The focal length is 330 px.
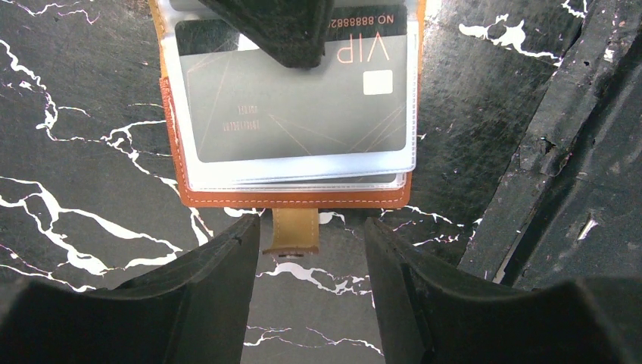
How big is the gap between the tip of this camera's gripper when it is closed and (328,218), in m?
0.012

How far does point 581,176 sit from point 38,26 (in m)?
0.244

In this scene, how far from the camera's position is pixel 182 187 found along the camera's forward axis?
0.472ft

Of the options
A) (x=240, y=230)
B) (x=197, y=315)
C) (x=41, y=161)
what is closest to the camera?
(x=197, y=315)

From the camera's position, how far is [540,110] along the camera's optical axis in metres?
0.142

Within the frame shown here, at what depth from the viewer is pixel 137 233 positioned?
0.534 feet

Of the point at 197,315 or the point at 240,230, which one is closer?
the point at 197,315

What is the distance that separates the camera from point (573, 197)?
0.510ft

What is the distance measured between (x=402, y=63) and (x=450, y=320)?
0.313 ft

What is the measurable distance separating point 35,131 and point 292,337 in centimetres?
16.2

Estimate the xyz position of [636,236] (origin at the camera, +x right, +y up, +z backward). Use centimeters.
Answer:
(15.7, -2.5, -15.9)

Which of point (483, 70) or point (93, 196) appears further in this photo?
point (93, 196)

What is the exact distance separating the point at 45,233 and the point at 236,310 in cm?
12.5

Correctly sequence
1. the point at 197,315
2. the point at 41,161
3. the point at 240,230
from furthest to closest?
the point at 41,161, the point at 240,230, the point at 197,315

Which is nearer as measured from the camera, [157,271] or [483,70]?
[157,271]

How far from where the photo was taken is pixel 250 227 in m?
0.130

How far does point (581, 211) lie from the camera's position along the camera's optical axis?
0.516ft

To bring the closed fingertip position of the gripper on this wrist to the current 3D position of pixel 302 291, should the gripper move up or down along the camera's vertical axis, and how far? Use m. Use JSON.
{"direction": "down", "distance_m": 0.038}

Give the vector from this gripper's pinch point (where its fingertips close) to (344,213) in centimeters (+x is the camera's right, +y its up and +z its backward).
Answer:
(1.6, 0.4, -0.6)

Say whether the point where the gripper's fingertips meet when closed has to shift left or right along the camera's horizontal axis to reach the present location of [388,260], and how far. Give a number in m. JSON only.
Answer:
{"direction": "right", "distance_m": 0.025}

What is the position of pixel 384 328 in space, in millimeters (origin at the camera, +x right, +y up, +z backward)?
(23, -48, -108)

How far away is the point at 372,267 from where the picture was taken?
0.131 m

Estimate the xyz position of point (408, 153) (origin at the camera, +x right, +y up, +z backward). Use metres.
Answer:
(0.038, 0.013, -0.133)

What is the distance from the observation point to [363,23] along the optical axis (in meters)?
0.118

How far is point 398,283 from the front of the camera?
0.090 meters

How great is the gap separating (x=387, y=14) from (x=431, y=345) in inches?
4.20

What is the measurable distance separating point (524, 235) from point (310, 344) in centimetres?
12.8
